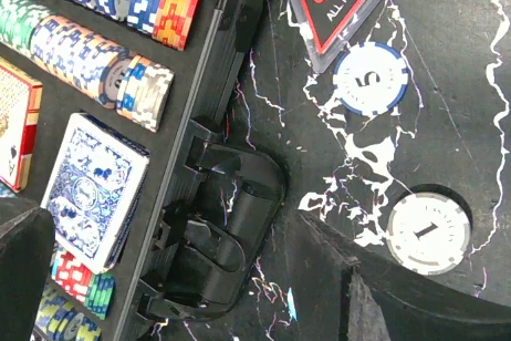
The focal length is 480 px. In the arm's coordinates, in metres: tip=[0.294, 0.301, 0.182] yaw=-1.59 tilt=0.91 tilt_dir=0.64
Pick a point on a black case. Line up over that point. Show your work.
Black case: pixel (181, 146)
Spot straight below the gripper: (348, 148)
Error right in the picture ~ -0.081 m
Error up in the picture ~ -0.001 m
Picture right, in the arm's axes = (cos(yaw), sin(yaw)) = (cos(-1.59), sin(-1.59)) = (-0.019, -1.000)
Picture up, in the arm's axes = (-sin(yaw), cos(yaw)) = (1.000, -0.019)
Move = error right * picture right + error up * picture up = -0.081 * (-0.019, -1.000) + (-0.001) * (1.000, -0.019) = (0.001, 0.081) m
New position = tip + move = (0.294, 0.301) + (0.001, 0.081) = (0.295, 0.382) m
Length of the move = sqrt(0.001**2 + 0.081**2) = 0.081 m
Lined up to begin with (within 0.02 m)? 0.081 >= 0.02, so no
